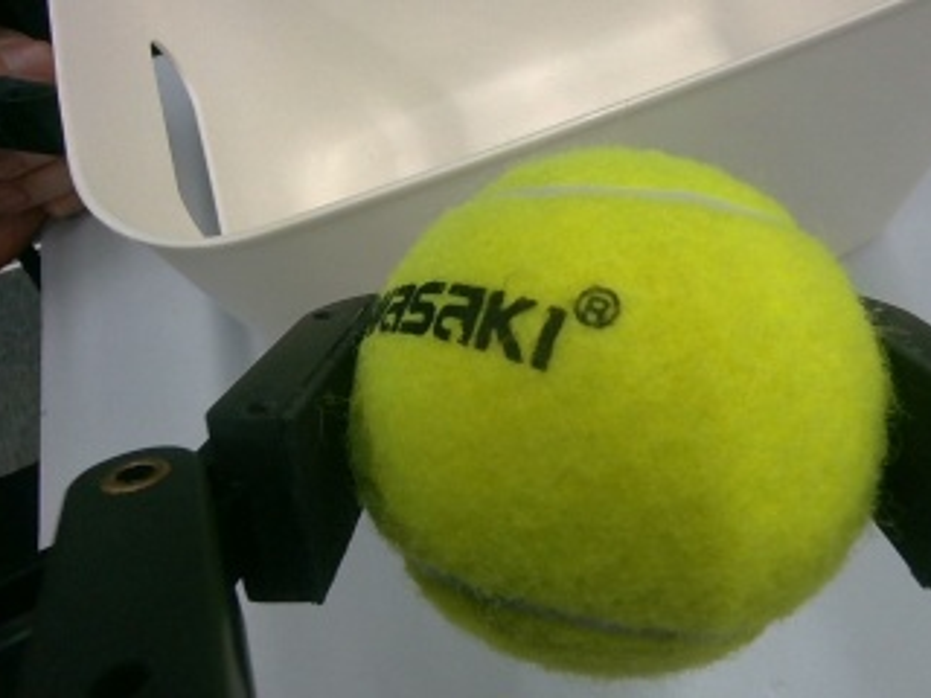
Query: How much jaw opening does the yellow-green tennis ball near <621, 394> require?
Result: Looks like 2.6 inches.
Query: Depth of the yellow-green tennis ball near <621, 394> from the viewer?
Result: It's 2.6 inches away.
